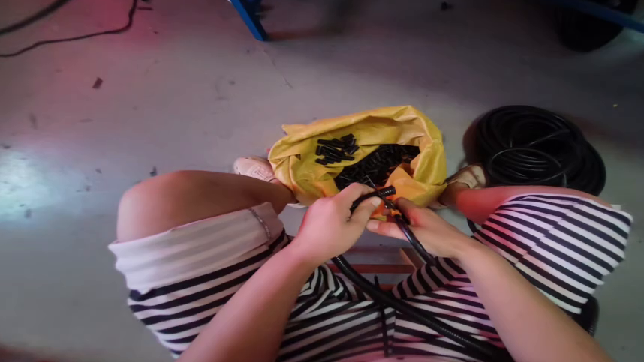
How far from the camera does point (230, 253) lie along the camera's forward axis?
0.28 meters

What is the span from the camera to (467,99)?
2.403ft

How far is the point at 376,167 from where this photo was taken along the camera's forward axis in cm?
69.5

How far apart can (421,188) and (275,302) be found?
1.318ft

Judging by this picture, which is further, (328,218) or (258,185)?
(258,185)

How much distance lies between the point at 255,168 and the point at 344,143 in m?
0.28

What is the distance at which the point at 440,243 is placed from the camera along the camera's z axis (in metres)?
0.25

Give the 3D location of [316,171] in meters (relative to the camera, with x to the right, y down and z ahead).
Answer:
(-0.012, -0.032, 0.660)

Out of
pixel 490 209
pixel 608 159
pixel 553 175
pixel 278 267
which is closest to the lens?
pixel 278 267

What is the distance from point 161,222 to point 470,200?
0.49 m

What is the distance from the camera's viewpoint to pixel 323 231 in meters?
0.26

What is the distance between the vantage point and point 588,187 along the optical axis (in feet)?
1.82

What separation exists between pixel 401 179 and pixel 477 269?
1.110 feet

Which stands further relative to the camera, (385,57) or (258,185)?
(385,57)

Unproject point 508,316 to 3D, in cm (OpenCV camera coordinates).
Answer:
(19.7, 19.5, 21.7)

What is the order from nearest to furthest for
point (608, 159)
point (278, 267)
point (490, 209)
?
point (278, 267) < point (490, 209) < point (608, 159)

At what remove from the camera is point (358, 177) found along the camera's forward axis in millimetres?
700

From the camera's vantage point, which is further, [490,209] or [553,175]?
[553,175]

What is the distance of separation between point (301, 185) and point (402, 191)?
10.12 inches

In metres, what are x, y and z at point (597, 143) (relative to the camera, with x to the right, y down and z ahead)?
(1.012, -0.185, 0.672)

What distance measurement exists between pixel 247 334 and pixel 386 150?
23.99 inches

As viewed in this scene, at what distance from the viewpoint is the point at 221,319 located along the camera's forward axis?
250mm

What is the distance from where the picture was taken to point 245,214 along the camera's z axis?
303mm
